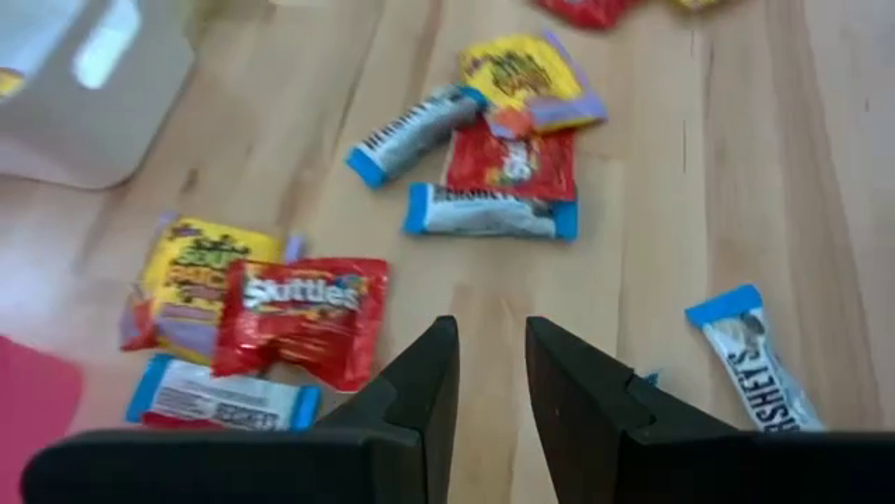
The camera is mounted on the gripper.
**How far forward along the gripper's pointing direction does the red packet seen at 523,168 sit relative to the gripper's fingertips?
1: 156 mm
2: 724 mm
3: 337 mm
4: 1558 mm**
1

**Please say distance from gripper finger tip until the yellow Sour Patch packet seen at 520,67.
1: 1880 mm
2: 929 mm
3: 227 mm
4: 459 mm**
3

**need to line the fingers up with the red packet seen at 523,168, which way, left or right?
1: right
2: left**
1

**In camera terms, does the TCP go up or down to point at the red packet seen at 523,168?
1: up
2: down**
1

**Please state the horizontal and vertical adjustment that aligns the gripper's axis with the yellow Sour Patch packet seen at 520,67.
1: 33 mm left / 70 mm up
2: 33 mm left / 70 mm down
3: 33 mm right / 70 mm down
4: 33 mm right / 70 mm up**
4

